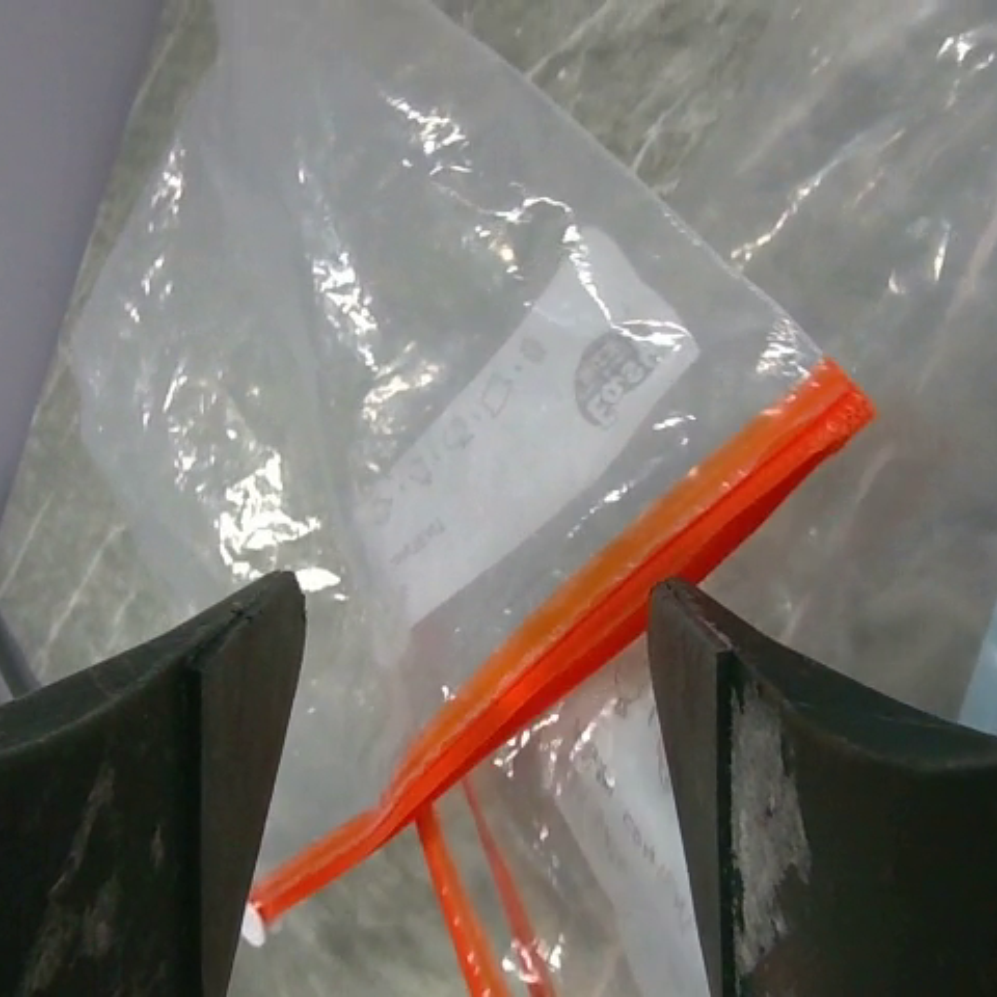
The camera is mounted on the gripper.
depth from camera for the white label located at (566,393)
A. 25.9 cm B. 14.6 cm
A. 25.9 cm
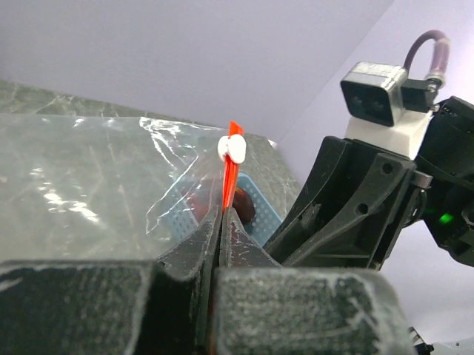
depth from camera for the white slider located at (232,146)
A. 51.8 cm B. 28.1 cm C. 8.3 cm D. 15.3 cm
D. 15.3 cm
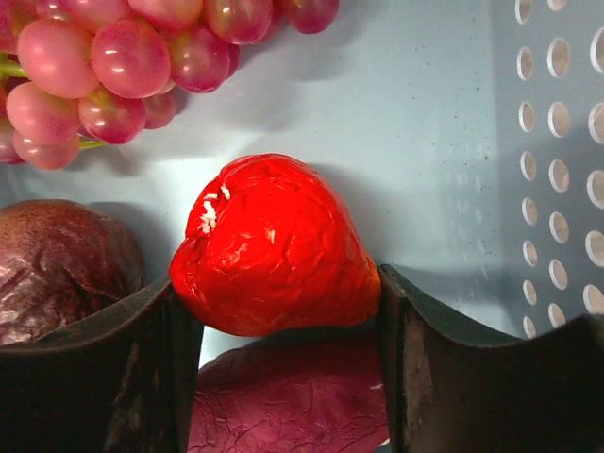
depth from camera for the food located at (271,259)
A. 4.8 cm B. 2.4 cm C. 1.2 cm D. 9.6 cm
D. 9.6 cm
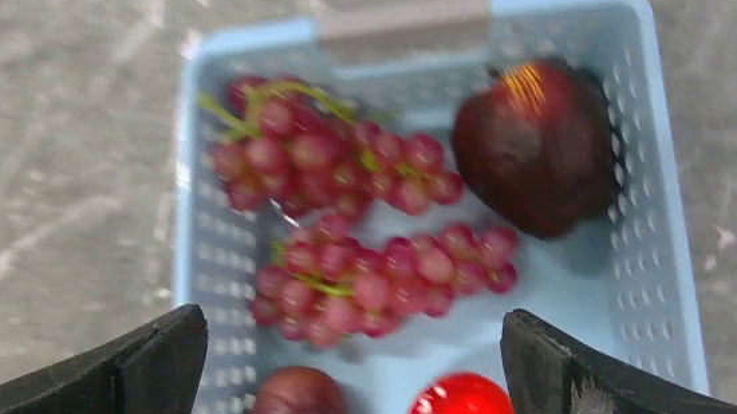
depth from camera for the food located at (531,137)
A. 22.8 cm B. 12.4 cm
A. 22.8 cm
